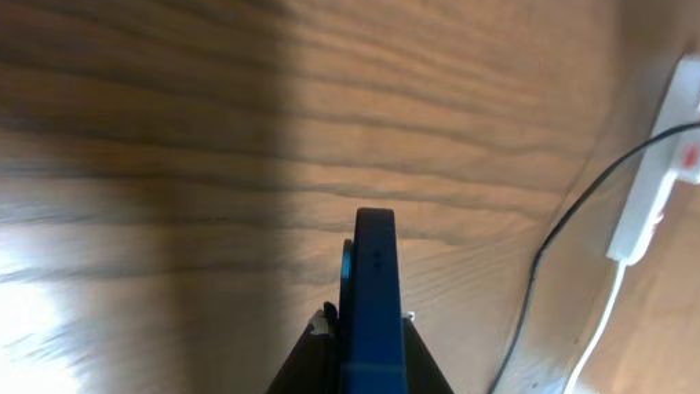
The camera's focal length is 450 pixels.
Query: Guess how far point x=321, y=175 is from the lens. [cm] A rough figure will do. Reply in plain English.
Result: The z-distance from the camera to point x=321, y=175 is 15 centimetres.
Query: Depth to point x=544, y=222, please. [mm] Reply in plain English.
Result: Point x=544, y=222 is at a depth of 309 millimetres.
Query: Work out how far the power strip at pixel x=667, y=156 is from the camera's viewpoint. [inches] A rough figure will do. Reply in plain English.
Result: From the lens, the power strip at pixel x=667, y=156 is about 16 inches away.
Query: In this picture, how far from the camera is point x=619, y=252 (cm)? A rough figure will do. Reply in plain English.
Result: From where the picture was taken, point x=619, y=252 is about 45 centimetres away.
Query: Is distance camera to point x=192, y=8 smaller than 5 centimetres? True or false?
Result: False
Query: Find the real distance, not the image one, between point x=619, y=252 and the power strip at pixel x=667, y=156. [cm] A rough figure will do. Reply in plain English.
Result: Taking depth into account, point x=619, y=252 and the power strip at pixel x=667, y=156 are 11 centimetres apart.
